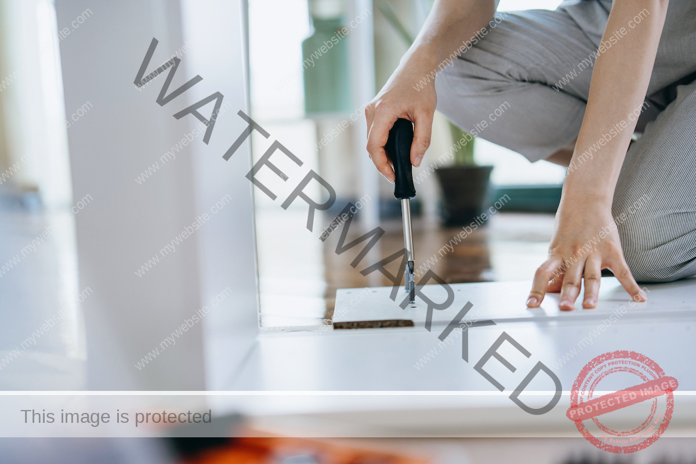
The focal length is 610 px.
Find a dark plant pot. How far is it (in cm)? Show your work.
Pixel: (463, 192)
Opposite edges: (453, 225), (471, 166)
Apparent size = sqrt((471 - 453)^2 + (225 - 166)^2) = 62 px
True size ≈ 14.0 cm
Distance from the camera = focal length * true size / apparent size = 610 * 14.0 / 62 = 137.7 cm
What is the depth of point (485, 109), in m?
0.690
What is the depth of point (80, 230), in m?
0.368
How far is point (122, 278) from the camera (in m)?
0.370
